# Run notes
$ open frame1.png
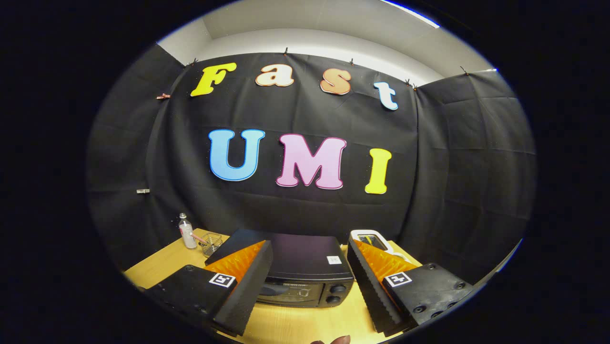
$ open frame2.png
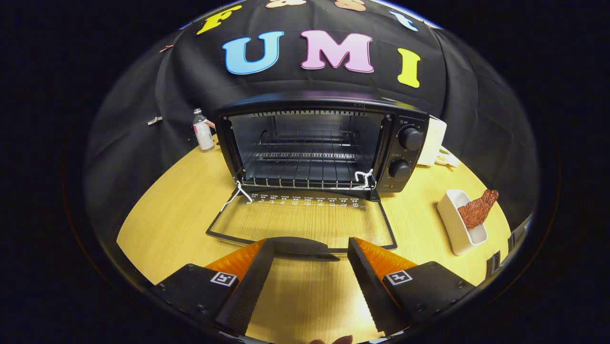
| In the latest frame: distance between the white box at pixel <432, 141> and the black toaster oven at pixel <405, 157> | 8 in |
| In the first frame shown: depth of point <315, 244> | 16 in |
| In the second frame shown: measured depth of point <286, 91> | 25 in |
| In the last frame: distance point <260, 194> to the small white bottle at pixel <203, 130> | 15 in |
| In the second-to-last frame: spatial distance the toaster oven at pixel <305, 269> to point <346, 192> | 25 in |
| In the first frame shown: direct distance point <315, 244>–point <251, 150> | 24 in |
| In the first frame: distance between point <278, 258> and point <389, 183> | 33 in |
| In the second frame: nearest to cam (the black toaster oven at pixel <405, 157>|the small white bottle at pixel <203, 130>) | the black toaster oven |
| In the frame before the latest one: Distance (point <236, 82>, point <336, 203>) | 41 in |
